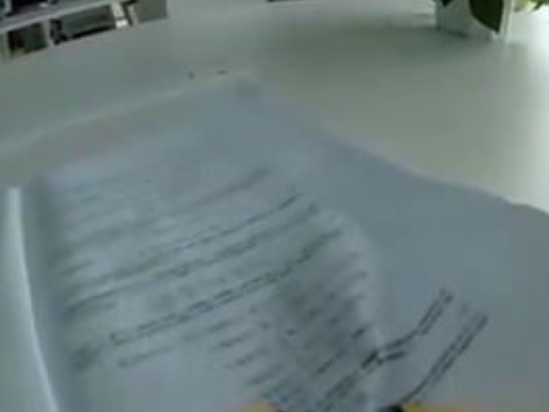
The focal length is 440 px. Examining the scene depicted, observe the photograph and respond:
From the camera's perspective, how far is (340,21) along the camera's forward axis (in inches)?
29.94

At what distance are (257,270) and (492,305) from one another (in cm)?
9.4

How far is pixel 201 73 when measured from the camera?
485 mm

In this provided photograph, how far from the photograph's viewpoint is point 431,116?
13.32 inches

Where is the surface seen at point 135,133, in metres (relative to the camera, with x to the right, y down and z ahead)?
(-0.115, -0.059, 0.344)

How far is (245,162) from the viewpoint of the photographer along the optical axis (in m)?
0.27

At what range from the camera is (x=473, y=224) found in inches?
7.48

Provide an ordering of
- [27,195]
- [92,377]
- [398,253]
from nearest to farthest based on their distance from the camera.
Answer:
[92,377] → [398,253] → [27,195]

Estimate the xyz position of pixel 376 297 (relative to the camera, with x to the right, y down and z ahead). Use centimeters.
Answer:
(3.8, 3.5, 16.0)

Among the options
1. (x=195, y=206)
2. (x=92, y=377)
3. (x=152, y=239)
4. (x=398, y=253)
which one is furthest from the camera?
(x=195, y=206)

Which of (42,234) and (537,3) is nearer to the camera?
(42,234)

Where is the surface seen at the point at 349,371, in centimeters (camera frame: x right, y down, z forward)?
(2.3, 5.4, 13.3)

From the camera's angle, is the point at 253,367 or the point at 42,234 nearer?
the point at 253,367

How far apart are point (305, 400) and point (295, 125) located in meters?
0.23

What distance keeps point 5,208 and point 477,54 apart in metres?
0.58

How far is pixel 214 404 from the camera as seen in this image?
126 millimetres

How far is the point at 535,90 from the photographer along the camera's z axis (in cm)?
40.7

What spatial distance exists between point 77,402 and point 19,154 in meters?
0.29

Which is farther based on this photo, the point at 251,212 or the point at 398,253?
the point at 251,212

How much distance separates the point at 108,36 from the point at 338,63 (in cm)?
58.0

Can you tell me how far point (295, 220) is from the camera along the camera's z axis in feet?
0.69

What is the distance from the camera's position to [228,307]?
163 millimetres

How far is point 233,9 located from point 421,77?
0.69 m
